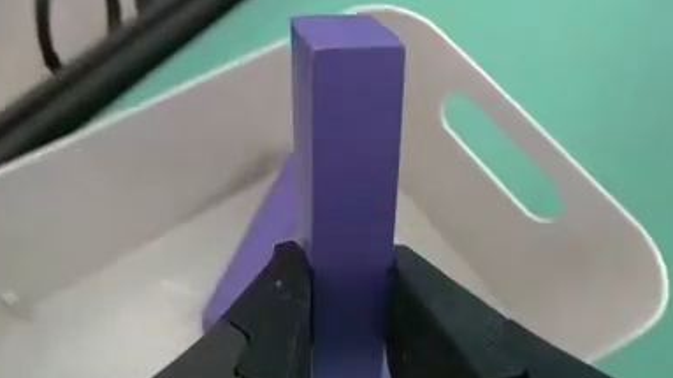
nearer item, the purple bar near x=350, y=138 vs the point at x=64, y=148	The purple bar near x=350, y=138
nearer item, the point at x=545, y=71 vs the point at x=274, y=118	The point at x=274, y=118
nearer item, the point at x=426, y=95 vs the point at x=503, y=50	The point at x=426, y=95
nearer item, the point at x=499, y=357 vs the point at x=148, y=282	The point at x=499, y=357
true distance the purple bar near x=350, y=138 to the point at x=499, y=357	3.6 centimetres
